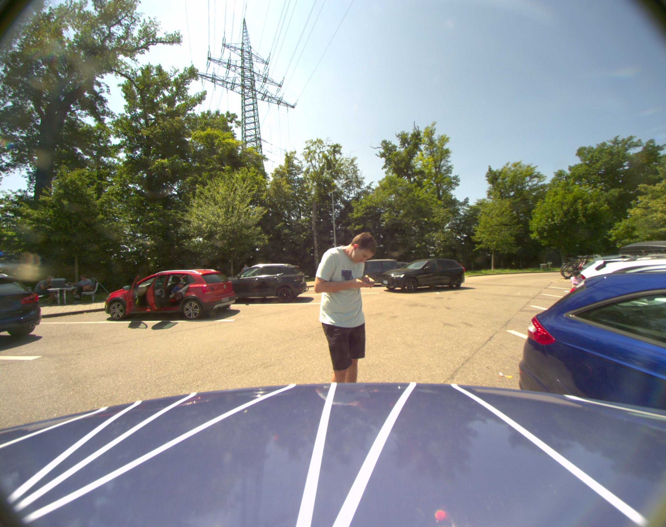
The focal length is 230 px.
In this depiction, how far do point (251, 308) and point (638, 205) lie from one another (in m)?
24.2

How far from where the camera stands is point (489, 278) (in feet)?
65.0

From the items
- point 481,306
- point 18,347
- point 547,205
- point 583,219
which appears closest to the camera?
point 18,347

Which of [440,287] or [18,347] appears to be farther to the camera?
[440,287]

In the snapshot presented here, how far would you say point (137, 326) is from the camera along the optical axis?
6.96 m

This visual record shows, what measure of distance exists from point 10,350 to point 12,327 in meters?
0.55

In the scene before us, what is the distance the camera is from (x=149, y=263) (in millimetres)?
19977

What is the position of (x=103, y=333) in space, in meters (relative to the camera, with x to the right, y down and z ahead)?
(-6.20, 1.80, 6.27)

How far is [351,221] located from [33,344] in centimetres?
2419

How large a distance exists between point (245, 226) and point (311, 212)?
14.1 meters

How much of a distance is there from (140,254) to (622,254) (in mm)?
29131

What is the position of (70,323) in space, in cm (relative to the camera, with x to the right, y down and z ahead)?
(-854, 185, 757)

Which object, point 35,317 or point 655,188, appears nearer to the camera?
point 35,317

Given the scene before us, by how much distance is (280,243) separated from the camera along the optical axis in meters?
22.6

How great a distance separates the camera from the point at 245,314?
26.7 feet

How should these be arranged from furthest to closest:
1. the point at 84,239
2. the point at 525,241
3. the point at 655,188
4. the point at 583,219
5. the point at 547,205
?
1. the point at 525,241
2. the point at 547,205
3. the point at 583,219
4. the point at 655,188
5. the point at 84,239

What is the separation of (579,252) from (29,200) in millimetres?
63889

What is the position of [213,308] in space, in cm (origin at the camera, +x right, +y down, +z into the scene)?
(-362, 126, 699)

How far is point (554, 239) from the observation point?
82.7 feet

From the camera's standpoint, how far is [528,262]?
37672mm

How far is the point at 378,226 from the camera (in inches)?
1079

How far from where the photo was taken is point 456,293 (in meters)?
11.4

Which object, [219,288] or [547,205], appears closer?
[219,288]
